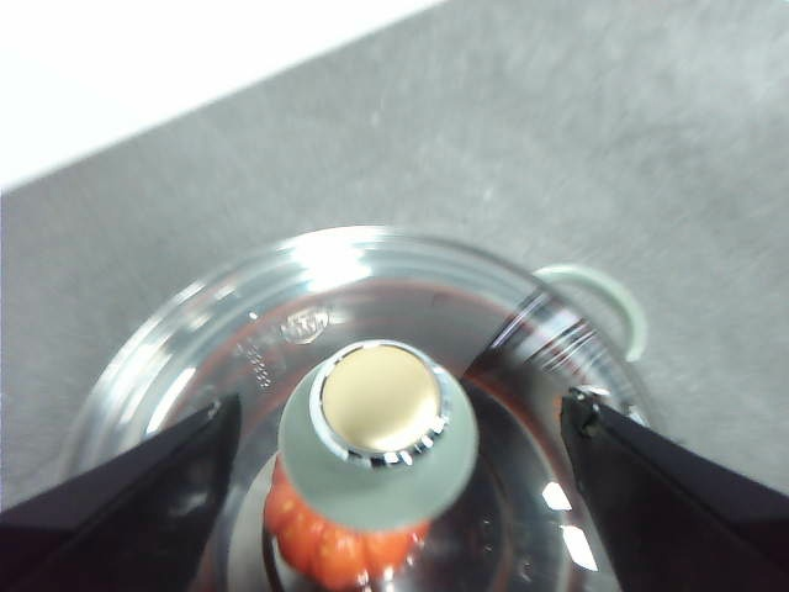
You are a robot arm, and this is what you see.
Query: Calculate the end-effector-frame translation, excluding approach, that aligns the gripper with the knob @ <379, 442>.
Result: Left by 0.3 inches; down by 1.5 inches
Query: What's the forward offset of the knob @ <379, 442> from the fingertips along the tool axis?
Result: ~1.6 inches
